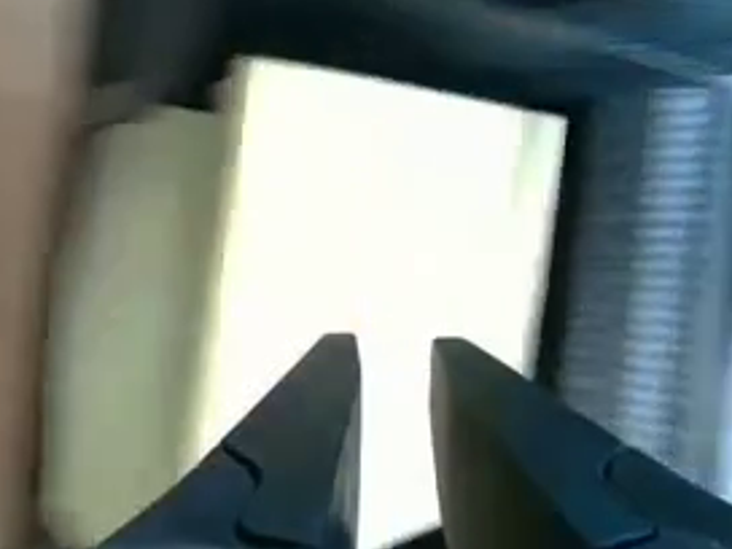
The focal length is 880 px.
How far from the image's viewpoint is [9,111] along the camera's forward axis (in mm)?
139

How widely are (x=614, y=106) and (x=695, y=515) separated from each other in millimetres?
152

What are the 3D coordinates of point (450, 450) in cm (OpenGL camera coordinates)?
(0.9, -1.9, -9.6)

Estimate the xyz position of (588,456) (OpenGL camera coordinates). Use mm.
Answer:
(18, -15, -75)

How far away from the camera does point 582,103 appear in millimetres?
201

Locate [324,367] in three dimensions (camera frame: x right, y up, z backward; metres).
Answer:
(-0.005, -0.010, -0.094)

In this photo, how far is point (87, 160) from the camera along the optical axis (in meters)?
0.15

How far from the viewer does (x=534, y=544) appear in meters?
0.07

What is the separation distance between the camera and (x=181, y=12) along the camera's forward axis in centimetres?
14.7

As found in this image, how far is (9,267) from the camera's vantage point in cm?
14.2

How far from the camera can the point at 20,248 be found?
0.467ft

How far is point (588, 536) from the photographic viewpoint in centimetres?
6.3

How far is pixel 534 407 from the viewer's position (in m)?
0.09
